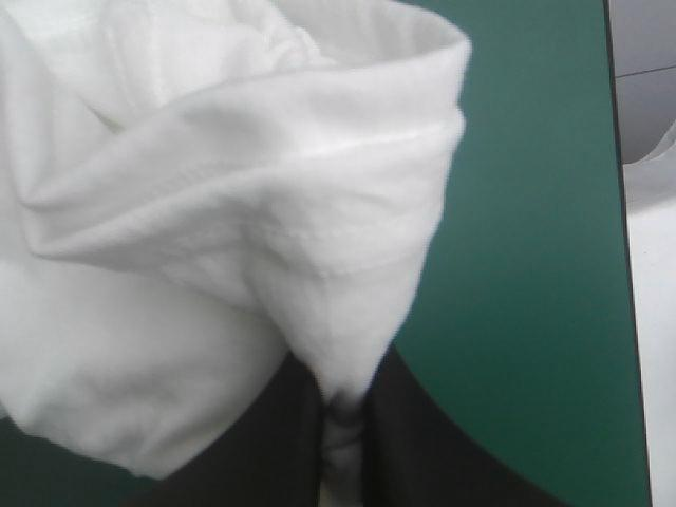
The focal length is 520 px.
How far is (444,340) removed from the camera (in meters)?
0.206

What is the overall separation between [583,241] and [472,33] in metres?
0.094

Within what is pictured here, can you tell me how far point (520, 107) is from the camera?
201 mm

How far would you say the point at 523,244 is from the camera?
0.682 feet

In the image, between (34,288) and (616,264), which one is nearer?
(34,288)

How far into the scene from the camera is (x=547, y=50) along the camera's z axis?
0.657 feet

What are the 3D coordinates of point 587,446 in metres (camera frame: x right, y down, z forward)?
(0.107, 0.093, 0.225)

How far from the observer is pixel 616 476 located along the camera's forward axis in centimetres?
22.9

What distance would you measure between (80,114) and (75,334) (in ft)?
0.192

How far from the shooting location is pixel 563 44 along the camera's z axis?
20.1 centimetres

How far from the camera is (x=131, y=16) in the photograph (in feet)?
0.459

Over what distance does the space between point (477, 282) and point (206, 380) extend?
4.44 inches

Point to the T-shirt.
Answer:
(244, 210)

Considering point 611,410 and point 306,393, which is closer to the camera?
point 306,393

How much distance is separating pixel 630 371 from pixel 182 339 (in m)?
0.188

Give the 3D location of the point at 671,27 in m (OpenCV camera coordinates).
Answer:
(0.131, -0.079, 0.206)

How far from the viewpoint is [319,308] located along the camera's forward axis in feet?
0.333

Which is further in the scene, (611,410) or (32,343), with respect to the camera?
(611,410)
